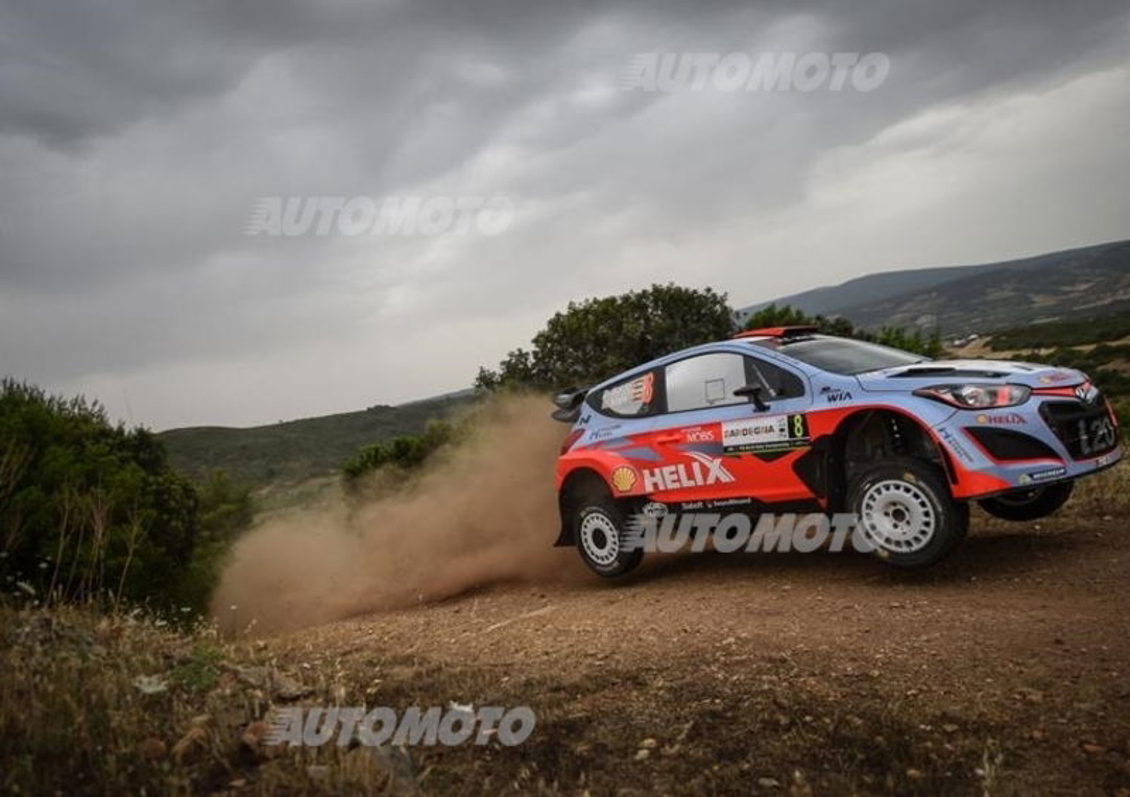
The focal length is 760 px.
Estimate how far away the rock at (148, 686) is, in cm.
417.4
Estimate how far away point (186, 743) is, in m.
3.631
